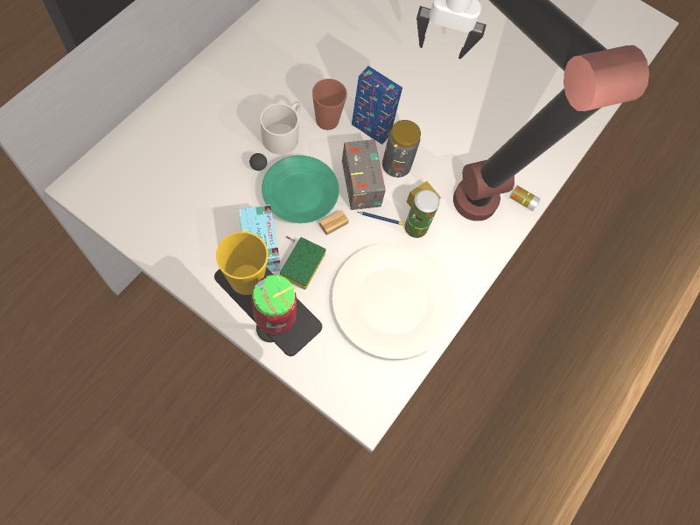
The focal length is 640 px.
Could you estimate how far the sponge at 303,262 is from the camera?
About 134 cm

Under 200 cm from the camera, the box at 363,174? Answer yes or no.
Yes

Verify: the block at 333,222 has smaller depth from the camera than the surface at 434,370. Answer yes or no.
Yes

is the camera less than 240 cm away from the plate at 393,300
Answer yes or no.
Yes

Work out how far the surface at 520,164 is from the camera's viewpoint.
About 119 cm

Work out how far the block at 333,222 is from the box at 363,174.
About 12 cm

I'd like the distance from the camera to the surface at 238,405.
About 190 cm

